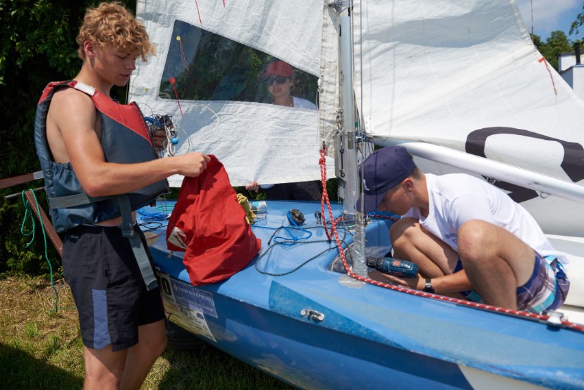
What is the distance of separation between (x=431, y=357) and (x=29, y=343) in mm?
2585

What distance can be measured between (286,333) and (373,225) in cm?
90

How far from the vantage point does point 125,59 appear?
155 centimetres

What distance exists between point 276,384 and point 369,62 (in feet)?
5.53

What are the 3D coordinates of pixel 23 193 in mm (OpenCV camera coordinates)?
(-1687, -9, 2748)

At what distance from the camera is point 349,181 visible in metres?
2.07

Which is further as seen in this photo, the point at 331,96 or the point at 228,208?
the point at 331,96

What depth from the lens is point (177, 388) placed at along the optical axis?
2.29m

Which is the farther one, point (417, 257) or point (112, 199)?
point (417, 257)

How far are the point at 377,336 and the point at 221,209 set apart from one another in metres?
0.78

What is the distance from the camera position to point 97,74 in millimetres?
1561

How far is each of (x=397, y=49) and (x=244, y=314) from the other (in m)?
1.47

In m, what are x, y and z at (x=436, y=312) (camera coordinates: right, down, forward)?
(0.45, 0.36, 1.35)

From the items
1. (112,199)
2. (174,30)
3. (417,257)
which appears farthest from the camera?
(174,30)

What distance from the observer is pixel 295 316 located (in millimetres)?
1471

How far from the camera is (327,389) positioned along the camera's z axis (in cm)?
156

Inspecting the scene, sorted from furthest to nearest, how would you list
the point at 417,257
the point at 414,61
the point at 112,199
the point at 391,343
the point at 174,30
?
the point at 174,30
the point at 414,61
the point at 417,257
the point at 112,199
the point at 391,343

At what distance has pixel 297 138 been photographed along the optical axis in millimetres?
2887

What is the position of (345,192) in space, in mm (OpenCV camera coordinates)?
(261, -10, 2148)

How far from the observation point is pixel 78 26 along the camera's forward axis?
357cm

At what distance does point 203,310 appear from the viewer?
1.83 meters

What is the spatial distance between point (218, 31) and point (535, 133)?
1.81 meters

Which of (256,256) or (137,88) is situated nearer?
(256,256)
